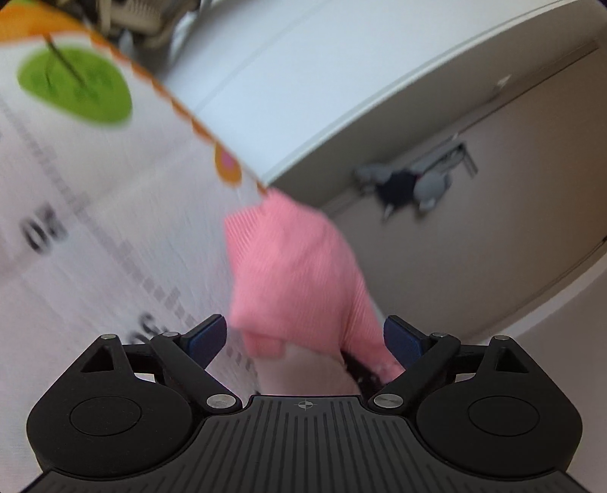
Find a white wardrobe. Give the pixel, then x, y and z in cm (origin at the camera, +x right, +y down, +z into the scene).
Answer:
(304,76), at (-0.6, -47.6, 66.4)

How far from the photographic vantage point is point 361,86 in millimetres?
610

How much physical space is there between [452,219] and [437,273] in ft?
0.751

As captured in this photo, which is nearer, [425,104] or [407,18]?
[407,18]

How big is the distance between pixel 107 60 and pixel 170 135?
14.3 cm

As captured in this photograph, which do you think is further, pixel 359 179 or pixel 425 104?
pixel 359 179

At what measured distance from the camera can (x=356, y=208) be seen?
1163mm

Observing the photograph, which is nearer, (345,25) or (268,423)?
(268,423)

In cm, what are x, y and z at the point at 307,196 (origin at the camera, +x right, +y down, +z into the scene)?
(0.4, -20.0, 99.2)

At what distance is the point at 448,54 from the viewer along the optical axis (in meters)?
0.509

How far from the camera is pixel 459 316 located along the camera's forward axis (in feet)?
3.425

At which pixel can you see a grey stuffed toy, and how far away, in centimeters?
[410, 186], 98.1 centimeters

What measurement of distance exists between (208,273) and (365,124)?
24.78 inches

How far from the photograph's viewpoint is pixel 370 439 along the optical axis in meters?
0.049

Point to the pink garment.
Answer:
(292, 266)

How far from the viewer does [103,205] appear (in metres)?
0.161

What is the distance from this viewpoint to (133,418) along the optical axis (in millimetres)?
48

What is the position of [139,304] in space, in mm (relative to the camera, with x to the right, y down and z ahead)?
(-104, 32, 155)

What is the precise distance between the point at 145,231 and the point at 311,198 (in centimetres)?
88.8

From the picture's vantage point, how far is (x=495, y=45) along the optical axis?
1.603 ft
